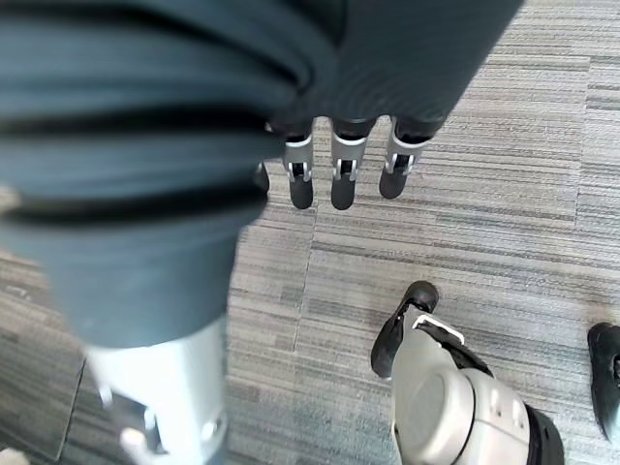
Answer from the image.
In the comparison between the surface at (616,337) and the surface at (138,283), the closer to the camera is the surface at (138,283).
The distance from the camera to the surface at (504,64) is 0.540 m.
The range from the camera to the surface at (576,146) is 0.497 m.
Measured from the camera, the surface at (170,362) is 0.074 m away.
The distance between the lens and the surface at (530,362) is 0.477 m.
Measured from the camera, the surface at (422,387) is 0.221 m away.
